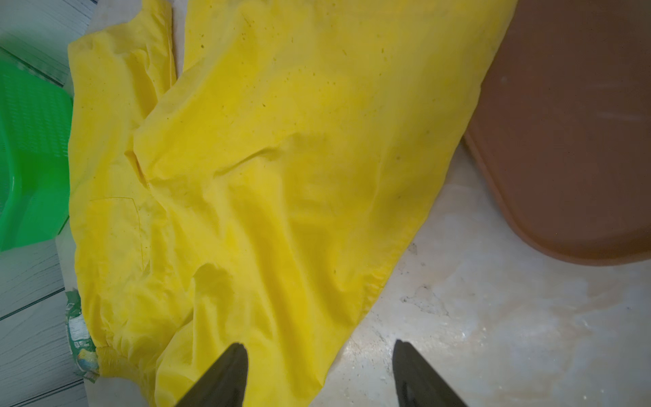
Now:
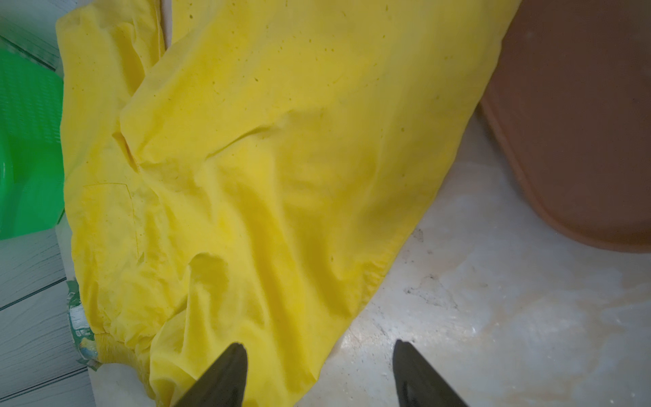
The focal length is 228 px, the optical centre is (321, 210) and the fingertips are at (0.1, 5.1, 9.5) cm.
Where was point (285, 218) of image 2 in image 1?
[291, 234]
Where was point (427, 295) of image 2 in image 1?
[421, 303]
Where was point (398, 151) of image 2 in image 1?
[394, 174]
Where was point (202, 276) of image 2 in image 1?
[209, 289]
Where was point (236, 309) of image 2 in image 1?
[243, 320]
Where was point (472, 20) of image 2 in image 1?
[455, 68]
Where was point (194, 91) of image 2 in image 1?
[205, 114]
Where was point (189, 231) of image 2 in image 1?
[195, 244]
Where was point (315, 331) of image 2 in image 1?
[320, 340]
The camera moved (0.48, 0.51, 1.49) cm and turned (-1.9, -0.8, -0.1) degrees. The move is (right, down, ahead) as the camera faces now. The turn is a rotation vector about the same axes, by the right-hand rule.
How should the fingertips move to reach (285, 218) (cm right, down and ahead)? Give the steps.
Same point in image 1: (291, 234)
Lens distortion: small
Corrected for the turn = (291, 234) rotated by (1.9, 0.8, 0.1) degrees = (294, 226)
Shift in x = 294 - 285 = 9 px, too small to triangulate
Depth ≈ 17.7 cm
Right of the camera = (x - centre x) · depth / focal length = (285 - 321) · 17.7 / 228 = -2.8 cm
Down from the camera = (y - centre y) · depth / focal length = (218 - 210) · 17.7 / 228 = 0.6 cm
Offset = (right, down, depth) - fingertips = (-2.8, 0.6, 17.7) - (0.1, 5.1, 9.5) = (-2.9, -4.5, 8.2) cm
Between the fingers? no
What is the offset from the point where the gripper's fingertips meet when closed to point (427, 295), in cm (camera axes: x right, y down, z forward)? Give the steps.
Same point in image 1: (421, 303)
Lens distortion: small
Corrected for the turn = (421, 303) rotated by (1.9, 0.8, 0.1) degrees = (423, 295)
Shift in x = 423 - 427 = -4 px, too small to triangulate
Depth ≈ 14.2 cm
Right of the camera ≈ 6.6 cm
Down from the camera ≈ 4.9 cm
Offset = (right, down, depth) - fingertips = (6.6, 4.9, 14.2) - (0.1, 5.1, 9.5) = (6.5, -0.2, 4.7) cm
Between the fingers? no
